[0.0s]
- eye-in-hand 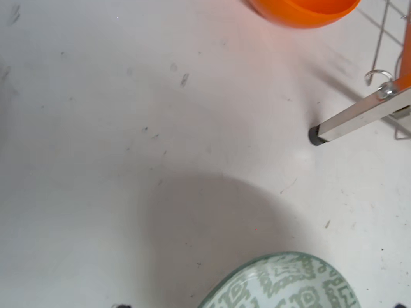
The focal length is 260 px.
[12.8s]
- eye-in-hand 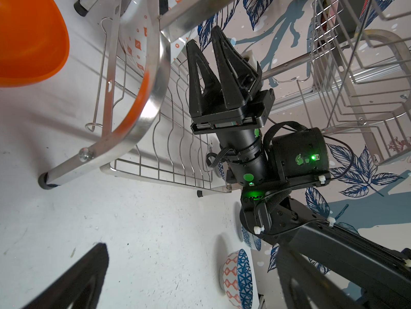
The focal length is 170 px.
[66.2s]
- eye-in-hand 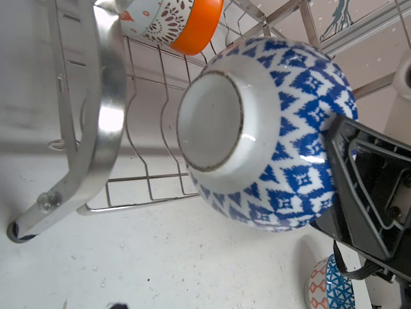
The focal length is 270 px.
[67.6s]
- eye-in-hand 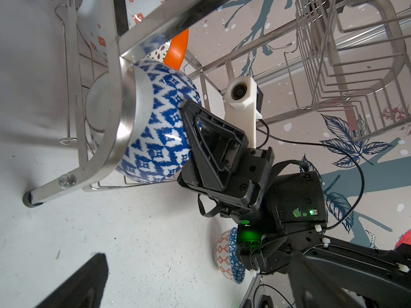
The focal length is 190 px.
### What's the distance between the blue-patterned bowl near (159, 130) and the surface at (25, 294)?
0.185m

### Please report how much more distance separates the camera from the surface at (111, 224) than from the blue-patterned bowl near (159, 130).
0.105m

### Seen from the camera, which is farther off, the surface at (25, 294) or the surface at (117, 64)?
the surface at (25, 294)

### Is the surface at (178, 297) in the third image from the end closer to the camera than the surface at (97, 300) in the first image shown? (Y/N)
N

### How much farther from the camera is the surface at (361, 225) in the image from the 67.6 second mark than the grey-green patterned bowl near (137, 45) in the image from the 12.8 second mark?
0.471m

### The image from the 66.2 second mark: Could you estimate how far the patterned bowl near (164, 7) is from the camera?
0.225m

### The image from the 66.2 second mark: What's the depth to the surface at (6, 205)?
0.220m

